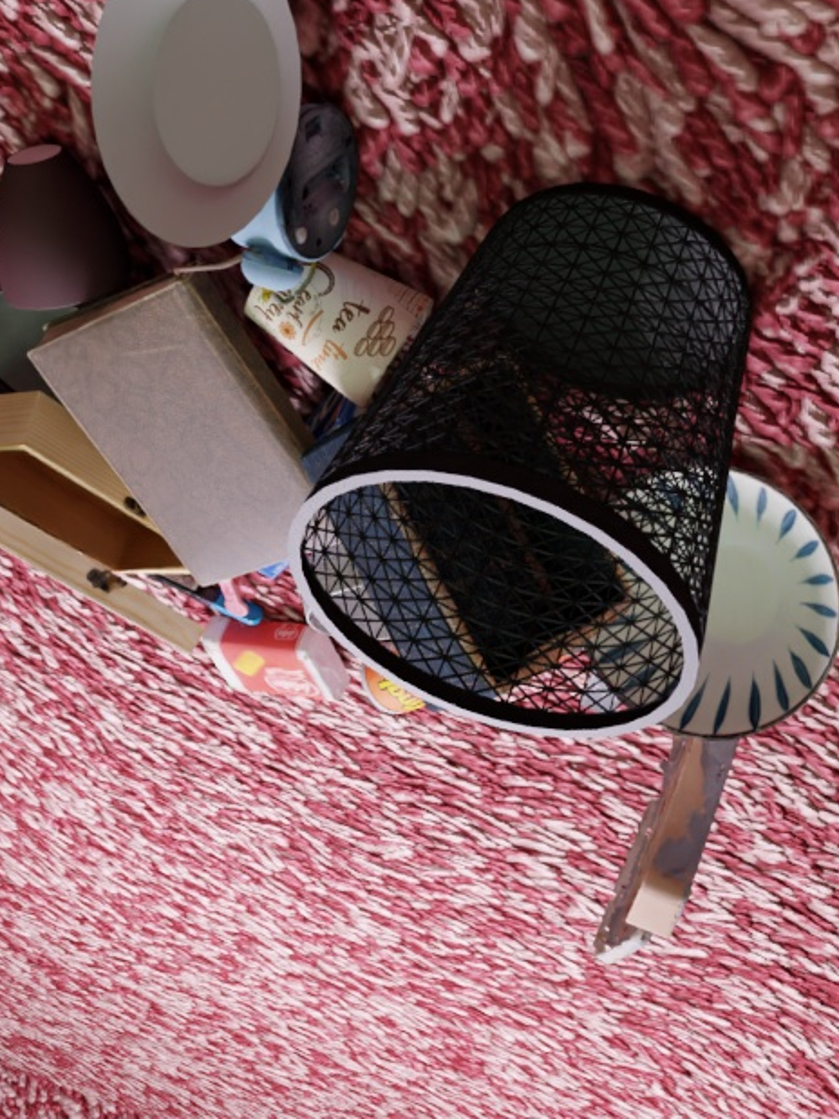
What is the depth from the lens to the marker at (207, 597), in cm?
142.3
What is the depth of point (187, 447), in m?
1.06
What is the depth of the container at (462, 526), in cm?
103.8
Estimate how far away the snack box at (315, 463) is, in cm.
119.5
